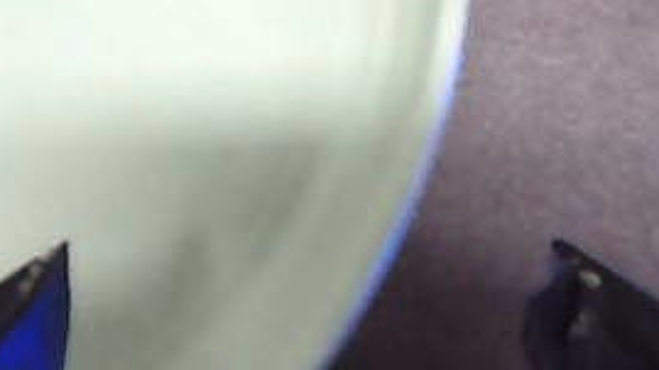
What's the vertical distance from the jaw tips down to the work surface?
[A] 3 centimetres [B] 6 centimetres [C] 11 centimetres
[C]
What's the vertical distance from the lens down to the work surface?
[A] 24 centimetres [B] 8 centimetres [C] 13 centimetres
[A]
